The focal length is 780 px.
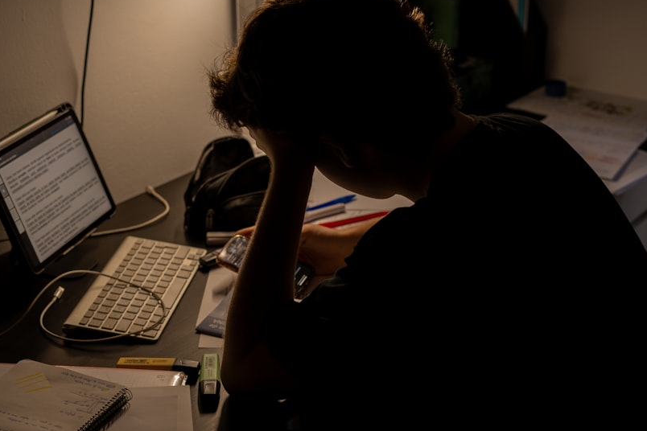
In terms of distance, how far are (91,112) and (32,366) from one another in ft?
2.09

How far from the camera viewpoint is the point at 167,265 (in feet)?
4.69

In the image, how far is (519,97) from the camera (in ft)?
7.53

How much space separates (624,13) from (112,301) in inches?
66.3

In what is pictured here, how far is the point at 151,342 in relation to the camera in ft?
4.05

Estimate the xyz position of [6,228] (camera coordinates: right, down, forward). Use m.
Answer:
(-0.53, 0.02, 1.29)

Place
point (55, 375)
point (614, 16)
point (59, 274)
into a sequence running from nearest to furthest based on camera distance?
point (55, 375) → point (59, 274) → point (614, 16)

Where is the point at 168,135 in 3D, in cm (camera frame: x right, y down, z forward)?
(-36, -18, 179)

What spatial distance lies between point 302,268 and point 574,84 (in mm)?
1402

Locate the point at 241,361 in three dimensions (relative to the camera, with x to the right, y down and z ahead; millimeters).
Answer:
(-114, 201, 1068)

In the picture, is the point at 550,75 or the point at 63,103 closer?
the point at 63,103

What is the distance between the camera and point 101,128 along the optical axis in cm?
163

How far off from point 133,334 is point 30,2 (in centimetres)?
65

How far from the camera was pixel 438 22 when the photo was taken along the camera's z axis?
2.27m

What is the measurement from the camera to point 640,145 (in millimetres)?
1945

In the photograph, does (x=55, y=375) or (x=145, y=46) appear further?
(x=145, y=46)

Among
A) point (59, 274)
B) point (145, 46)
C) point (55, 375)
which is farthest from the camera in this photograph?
point (145, 46)

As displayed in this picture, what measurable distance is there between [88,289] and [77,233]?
15 centimetres

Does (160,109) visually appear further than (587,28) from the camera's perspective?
No

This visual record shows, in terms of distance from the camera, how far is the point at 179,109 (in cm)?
180

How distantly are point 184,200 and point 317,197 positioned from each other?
29cm

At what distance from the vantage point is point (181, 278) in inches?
54.9

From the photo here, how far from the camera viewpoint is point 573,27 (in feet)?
7.64
